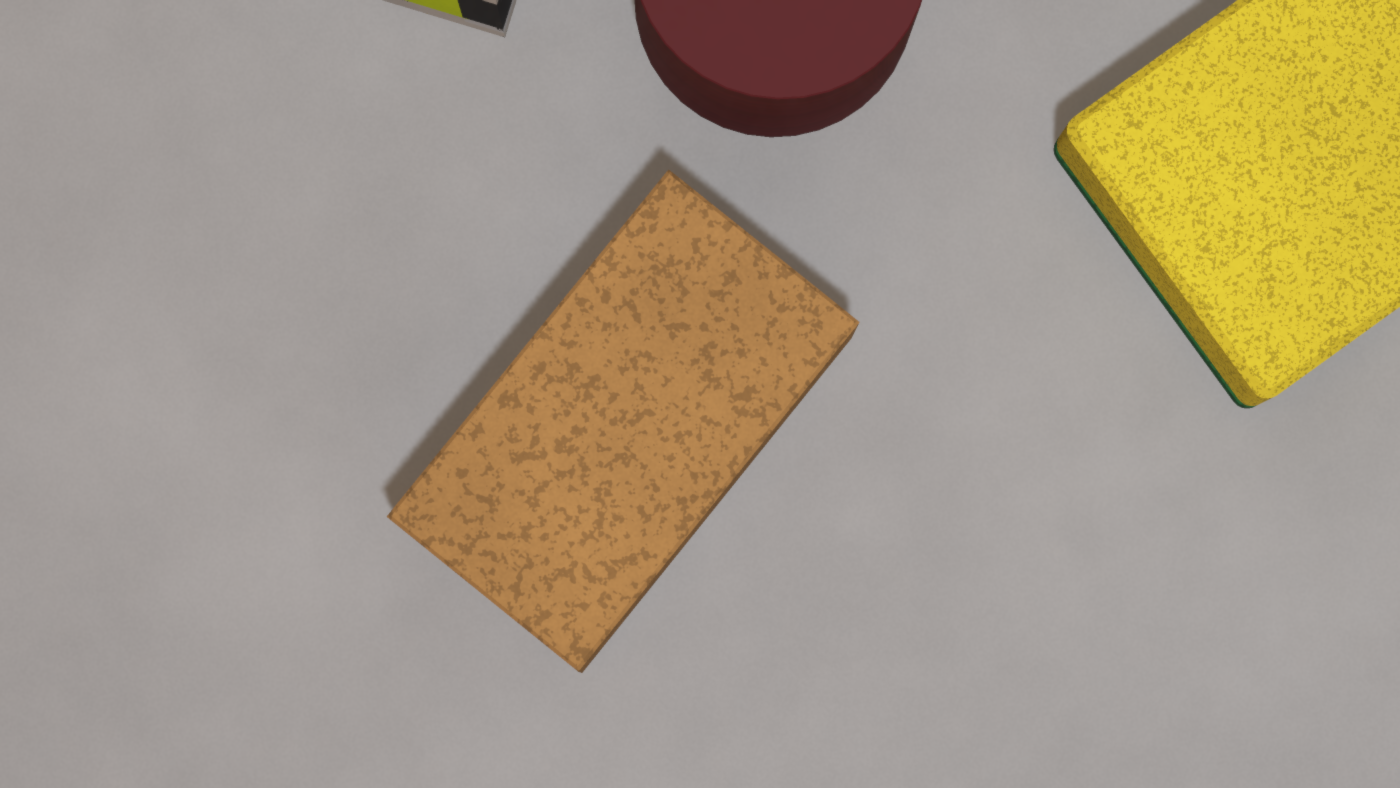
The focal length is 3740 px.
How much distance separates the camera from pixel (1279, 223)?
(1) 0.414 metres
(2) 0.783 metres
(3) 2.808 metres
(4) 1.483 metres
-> (2)
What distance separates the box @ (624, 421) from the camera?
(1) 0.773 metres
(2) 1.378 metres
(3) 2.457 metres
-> (1)
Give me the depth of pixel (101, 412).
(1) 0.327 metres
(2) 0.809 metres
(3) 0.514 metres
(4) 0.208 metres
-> (2)
